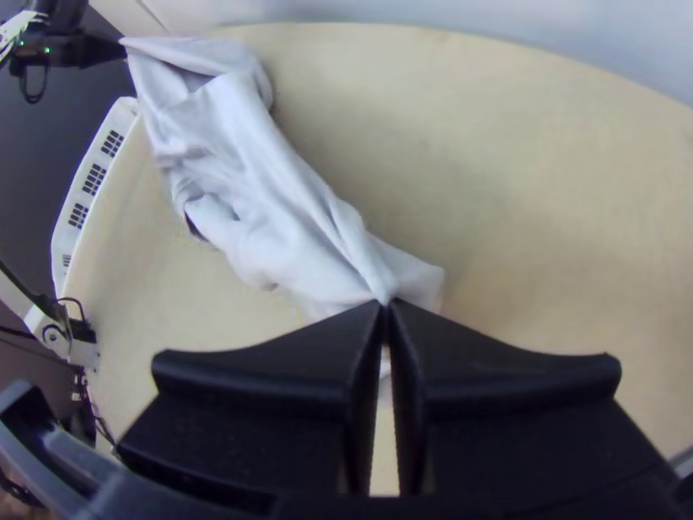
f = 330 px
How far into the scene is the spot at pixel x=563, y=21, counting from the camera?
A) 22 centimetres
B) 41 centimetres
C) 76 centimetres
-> A) 22 centimetres
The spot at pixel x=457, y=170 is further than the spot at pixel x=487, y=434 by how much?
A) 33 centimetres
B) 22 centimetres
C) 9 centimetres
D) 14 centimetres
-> B) 22 centimetres
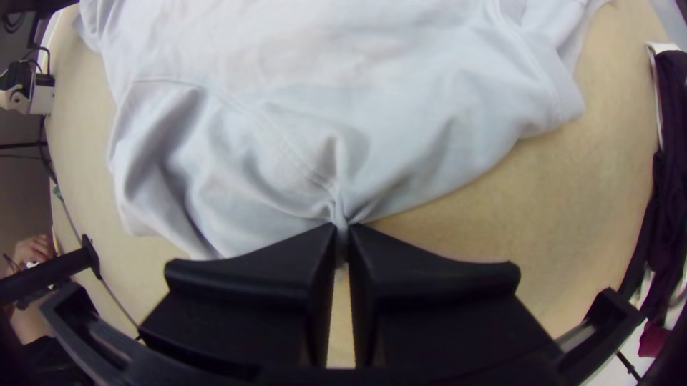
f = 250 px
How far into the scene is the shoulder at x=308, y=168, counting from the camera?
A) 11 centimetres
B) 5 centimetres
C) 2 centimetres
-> A) 11 centimetres
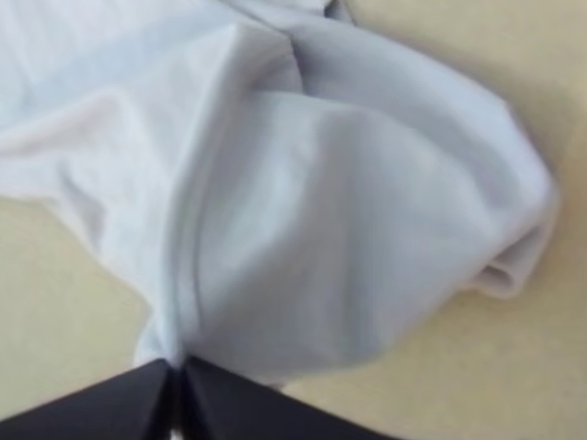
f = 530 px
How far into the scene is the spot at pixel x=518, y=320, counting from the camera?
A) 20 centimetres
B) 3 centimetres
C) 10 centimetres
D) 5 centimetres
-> A) 20 centimetres
